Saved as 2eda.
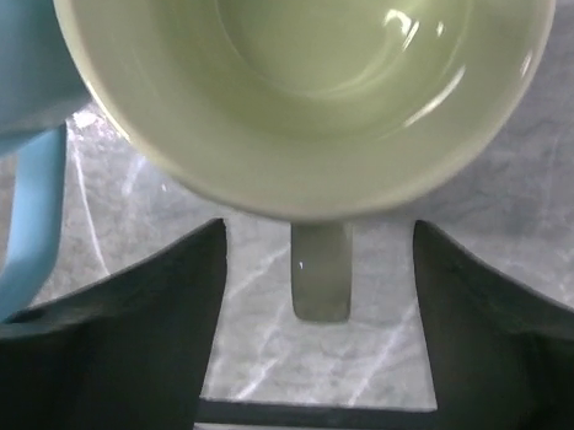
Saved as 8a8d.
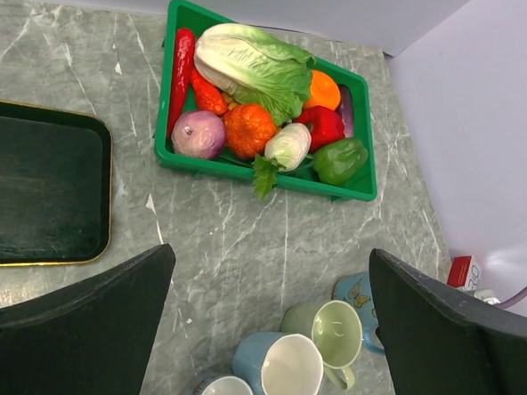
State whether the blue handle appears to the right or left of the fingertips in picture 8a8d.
right

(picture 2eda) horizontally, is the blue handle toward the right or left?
left

